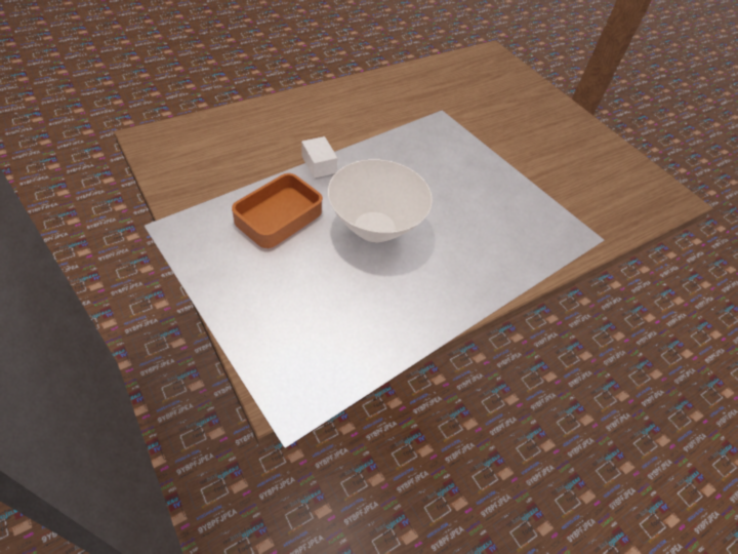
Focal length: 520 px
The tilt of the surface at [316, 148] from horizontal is 0 degrees.
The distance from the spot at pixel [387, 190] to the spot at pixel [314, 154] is 15 centimeters.
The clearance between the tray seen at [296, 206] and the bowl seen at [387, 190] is 3 centimeters.
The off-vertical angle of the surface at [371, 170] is 28 degrees.
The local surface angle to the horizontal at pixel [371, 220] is 0 degrees.
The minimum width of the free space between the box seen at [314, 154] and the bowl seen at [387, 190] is 8 centimeters.
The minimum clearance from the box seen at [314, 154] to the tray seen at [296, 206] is 4 centimeters.
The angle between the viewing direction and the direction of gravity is 38 degrees.
